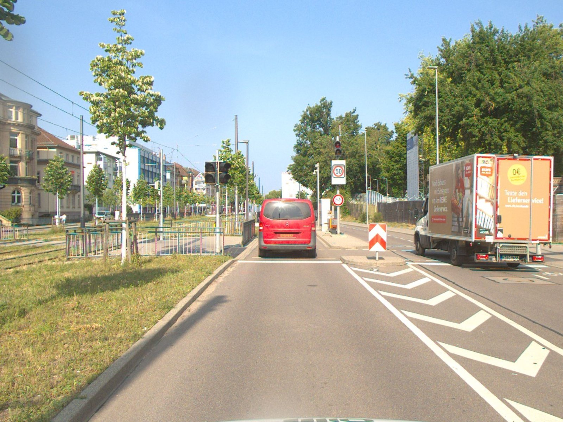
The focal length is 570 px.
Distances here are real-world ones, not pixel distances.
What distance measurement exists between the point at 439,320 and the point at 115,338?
441 cm

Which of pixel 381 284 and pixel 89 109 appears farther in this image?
pixel 89 109

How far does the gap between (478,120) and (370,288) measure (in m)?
37.8

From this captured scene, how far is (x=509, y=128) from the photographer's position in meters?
43.1

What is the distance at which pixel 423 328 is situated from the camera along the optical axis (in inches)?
291

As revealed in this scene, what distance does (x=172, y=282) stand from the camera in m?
11.0

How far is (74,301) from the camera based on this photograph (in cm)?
862

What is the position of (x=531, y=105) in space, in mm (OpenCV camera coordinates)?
(18492, -7430, 41519)

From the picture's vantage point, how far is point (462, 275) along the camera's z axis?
1377 cm

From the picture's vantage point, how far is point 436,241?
19.0 metres

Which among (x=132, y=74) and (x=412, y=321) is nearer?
(x=412, y=321)

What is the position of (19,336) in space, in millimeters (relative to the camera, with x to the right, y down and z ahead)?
(-3020, 1377, 6663)

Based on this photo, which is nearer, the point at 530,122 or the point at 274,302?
the point at 274,302

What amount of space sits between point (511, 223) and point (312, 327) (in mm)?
8910

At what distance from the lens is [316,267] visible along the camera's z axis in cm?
1546

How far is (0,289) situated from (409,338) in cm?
875

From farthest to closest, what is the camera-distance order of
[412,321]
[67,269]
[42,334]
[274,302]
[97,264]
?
[97,264]
[67,269]
[274,302]
[412,321]
[42,334]

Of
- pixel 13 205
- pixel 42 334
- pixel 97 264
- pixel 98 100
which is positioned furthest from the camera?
pixel 13 205

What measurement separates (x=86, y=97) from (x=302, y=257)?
805cm

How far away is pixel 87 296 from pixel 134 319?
2.35 meters

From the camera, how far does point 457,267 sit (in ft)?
50.6

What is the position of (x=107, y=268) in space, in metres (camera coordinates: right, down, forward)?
(-4.30, 1.36, 14.25)

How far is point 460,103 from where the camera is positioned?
1723 inches
